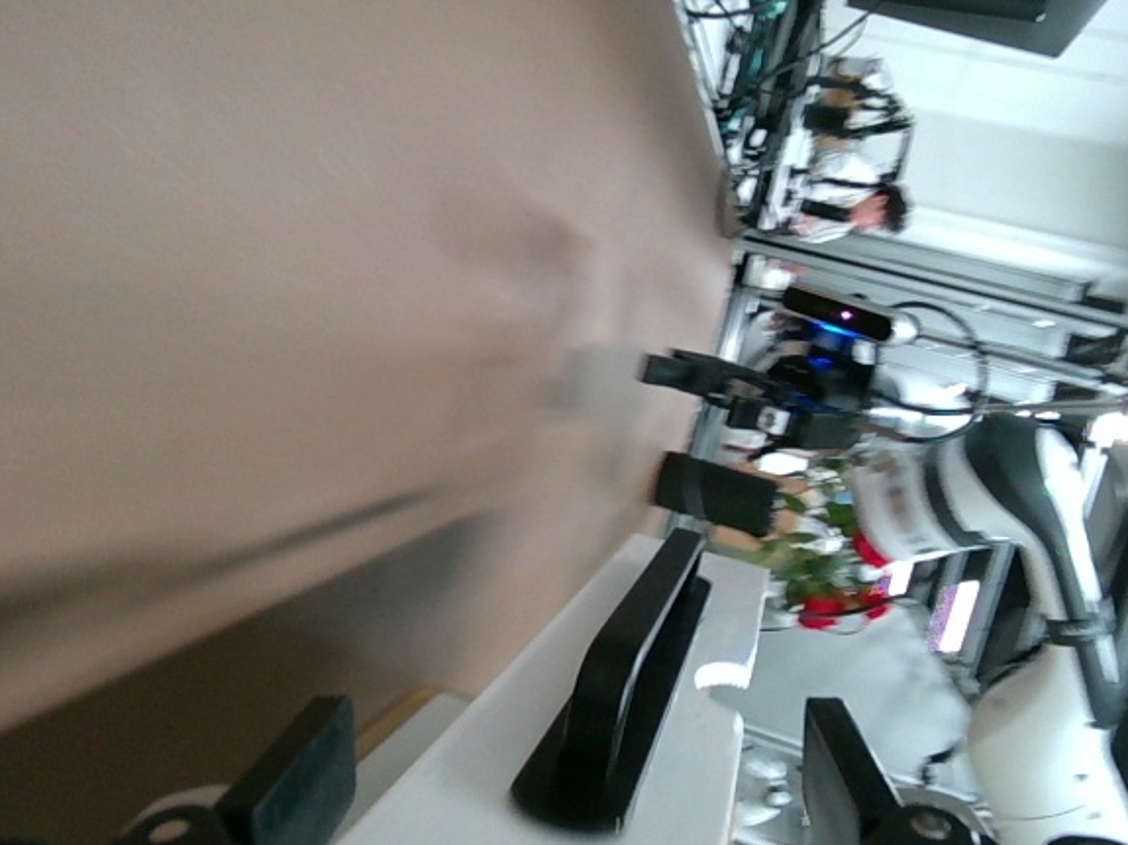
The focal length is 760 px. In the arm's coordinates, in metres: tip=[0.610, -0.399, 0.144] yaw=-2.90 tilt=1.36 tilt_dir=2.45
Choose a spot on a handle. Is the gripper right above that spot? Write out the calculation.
Handle: pixel (618, 681)
Where the gripper would land: (41, 520)
Offset right in the image: about 0.020 m
Offset up in the image: about -0.048 m
Image right, in the arm's axes = (cos(yaw), sin(yaw)) = (cos(-2.90), sin(-2.90)) = (-0.971, -0.239)
Image up, in the arm's axes = (-sin(yaw), cos(yaw)) = (0.239, -0.971)
Move = offset right * image right + offset up * image up = 0.020 * (-0.971, -0.239) + (-0.048) * (0.239, -0.971) = (-0.031, 0.042) m
Target = tip + move = (0.610, -0.399) + (-0.031, 0.042) = (0.579, -0.357) m
Distance to move = sqrt((-0.031)^2 + 0.042^2) = 0.052 m
Lined up (within 0.02 m)? 0.052 >= 0.02, so no
